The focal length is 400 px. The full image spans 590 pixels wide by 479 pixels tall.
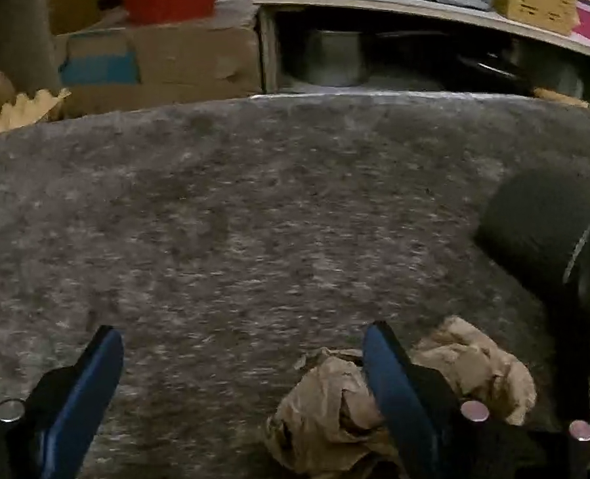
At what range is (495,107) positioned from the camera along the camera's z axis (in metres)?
0.355

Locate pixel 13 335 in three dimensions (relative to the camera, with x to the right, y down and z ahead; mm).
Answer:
(-129, 46, 152)

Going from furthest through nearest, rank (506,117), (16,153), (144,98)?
(144,98), (506,117), (16,153)

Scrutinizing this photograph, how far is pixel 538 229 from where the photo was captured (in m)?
0.173

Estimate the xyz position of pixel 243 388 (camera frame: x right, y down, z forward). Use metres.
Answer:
(-0.018, 0.057, 0.147)

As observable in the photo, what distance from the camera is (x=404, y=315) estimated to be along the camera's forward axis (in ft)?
0.578

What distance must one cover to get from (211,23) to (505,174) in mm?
483

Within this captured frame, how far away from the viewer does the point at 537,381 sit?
0.484 ft

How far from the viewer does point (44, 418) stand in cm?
6.1

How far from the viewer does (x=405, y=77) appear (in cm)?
83.3

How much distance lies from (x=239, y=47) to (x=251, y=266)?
44.9 centimetres

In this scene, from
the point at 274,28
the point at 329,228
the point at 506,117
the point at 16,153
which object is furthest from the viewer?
the point at 274,28

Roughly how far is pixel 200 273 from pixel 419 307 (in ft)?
0.342

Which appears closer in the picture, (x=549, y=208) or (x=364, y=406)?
(x=364, y=406)

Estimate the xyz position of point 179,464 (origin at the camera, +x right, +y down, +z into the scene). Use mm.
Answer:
(-38, 79, 122)

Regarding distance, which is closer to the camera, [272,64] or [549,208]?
[549,208]

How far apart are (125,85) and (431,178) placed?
20.79 inches

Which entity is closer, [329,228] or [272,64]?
[329,228]

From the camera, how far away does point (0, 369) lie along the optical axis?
138 millimetres

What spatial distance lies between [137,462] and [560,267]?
0.635 feet

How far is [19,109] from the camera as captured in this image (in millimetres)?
511

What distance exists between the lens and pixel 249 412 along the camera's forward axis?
5.51 inches

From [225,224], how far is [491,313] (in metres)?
0.145
